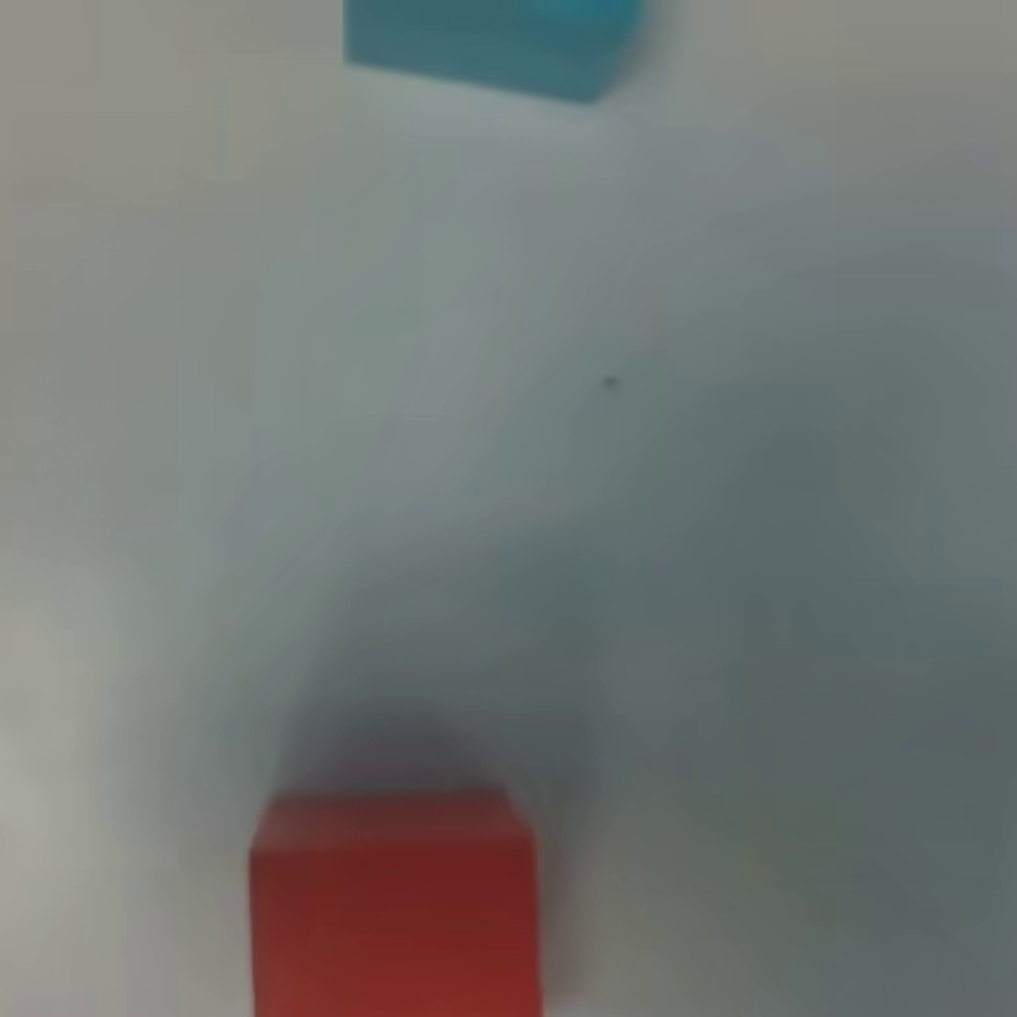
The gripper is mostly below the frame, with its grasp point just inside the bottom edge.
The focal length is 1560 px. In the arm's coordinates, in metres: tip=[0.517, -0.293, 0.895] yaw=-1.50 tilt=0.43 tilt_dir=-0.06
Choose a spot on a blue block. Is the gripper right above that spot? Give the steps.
Blue block: pixel (562, 50)
Where the gripper would land: (466, 859)
Gap right in the image ≈ 0.014 m
Gap up in the image ≈ 0.117 m
Image right, in the arm's axes = (cos(yaw), sin(yaw)) = (cos(-1.50), sin(-1.50)) = (0.071, -0.997)
Image up, in the arm's axes = (-sin(yaw), cos(yaw)) = (0.997, 0.071)
Move = gap right * image right + gap up * image up = 0.014 * (0.071, -0.997) + 0.117 * (0.997, 0.071) = (0.118, -0.006) m
Goal = tip + move = (0.517, -0.293) + (0.118, -0.006) = (0.635, -0.299) m
Distance to move = sqrt(0.118^2 + (-0.006)^2) = 0.118 m
Lined up (within 0.02 m)? 0.118 >= 0.02, so no
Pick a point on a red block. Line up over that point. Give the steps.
Red block: pixel (395, 966)
Where the gripper would land: (466, 859)
Gap right in the image ≈ -0.010 m
Gap up in the image ≈ -0.014 m
Image right, in the arm's axes = (cos(yaw), sin(yaw)) = (cos(-1.50), sin(-1.50)) = (0.071, -0.997)
Image up, in the arm's axes = (-sin(yaw), cos(yaw)) = (0.997, 0.071)
Move = gap right * image right + gap up * image up = -0.010 * (0.071, -0.997) + (-0.014) * (0.997, 0.071) = (-0.015, 0.009) m
Goal = tip + move = (0.517, -0.293) + (-0.015, 0.009) = (0.502, -0.284) m
Distance to move = sqrt((-0.015)^2 + 0.009^2) = 0.017 m
Lined up to begin with (within 0.02 m)? 0.017 < 0.02, so yes
